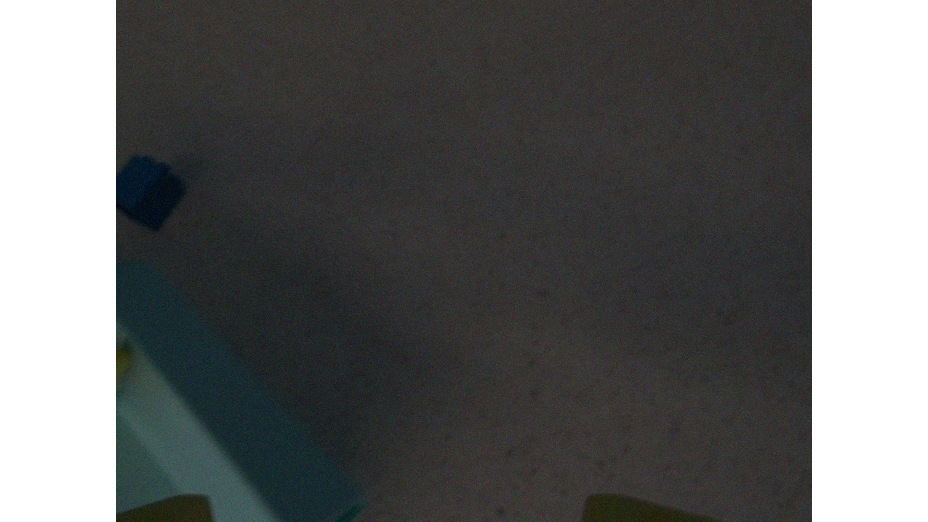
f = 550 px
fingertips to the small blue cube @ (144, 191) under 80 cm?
Yes.
